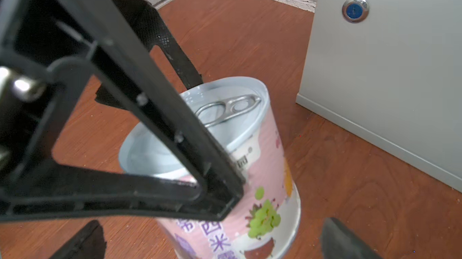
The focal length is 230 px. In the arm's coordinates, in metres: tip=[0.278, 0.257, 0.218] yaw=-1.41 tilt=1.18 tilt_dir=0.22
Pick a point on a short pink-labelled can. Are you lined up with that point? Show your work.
Short pink-labelled can: pixel (264, 181)
Going straight down, the gripper lands at: (208, 231)
Gap right in the image ≈ 0.024 m
Gap up in the image ≈ 0.011 m
Image right, in the arm's axes = (cos(yaw), sin(yaw)) = (cos(-1.41), sin(-1.41)) = (0.160, -0.987)
Image up, in the arm's axes = (-sin(yaw), cos(yaw)) = (0.987, 0.160)
Move = gap right × image right + gap up × image up = 0.024 × (0.160, -0.987) + 0.011 × (0.987, 0.160) = (0.015, -0.022) m
Target = tip + move = (0.278, 0.257) + (0.015, -0.022) = (0.293, 0.235) m
Distance to move = √(0.015² + (-0.022)²) = 0.027 m
Lined up (within 0.02 m)? 0.027 ≥ 0.02, so no
